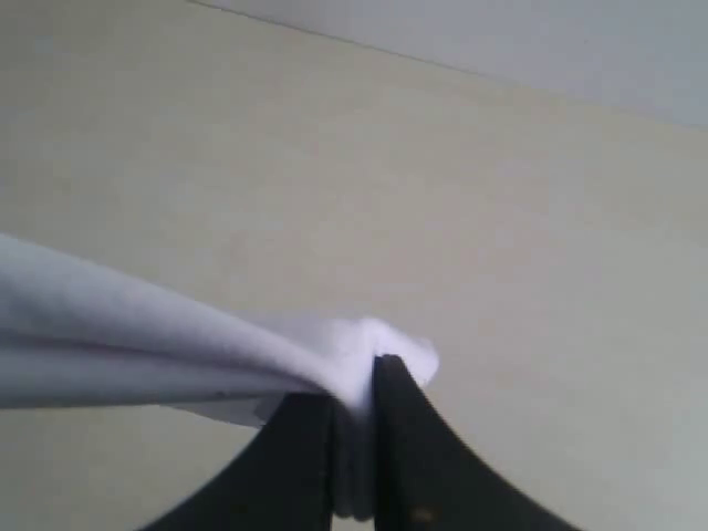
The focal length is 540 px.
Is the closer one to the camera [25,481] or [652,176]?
[25,481]

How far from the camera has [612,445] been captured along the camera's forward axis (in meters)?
0.484

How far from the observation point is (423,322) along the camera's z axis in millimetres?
520

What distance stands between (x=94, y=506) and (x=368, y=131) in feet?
1.427

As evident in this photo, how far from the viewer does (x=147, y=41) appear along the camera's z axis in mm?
633

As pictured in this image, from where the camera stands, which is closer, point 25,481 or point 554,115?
point 25,481

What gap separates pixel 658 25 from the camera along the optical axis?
1.677 ft

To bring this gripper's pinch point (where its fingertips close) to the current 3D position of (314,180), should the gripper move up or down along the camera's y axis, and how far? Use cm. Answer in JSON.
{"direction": "up", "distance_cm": 9.8}

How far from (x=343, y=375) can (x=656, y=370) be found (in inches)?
20.02

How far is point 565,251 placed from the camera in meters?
0.558

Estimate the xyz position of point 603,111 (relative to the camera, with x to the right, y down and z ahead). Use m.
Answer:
(0.289, -0.153, 0.634)

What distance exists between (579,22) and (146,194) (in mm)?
459

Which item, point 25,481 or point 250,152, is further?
point 250,152

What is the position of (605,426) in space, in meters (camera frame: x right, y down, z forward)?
(0.226, 0.163, 0.491)

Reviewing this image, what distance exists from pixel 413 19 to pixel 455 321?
323mm

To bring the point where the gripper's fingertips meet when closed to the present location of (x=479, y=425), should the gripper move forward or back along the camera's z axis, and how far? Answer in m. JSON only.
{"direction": "forward", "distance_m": 0.364}

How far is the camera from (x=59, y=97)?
1.950ft

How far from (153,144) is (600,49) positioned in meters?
0.469

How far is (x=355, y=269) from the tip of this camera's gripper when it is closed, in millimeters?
417

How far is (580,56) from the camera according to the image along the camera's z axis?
1.877ft

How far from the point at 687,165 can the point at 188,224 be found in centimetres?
54.2

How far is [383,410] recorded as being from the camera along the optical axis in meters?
0.092

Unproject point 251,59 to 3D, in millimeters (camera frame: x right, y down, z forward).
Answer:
(-117, -213, 633)

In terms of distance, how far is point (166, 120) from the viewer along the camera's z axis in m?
0.591

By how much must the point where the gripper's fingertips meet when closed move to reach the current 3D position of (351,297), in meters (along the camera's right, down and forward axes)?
(-0.001, 0.020, 0.405)
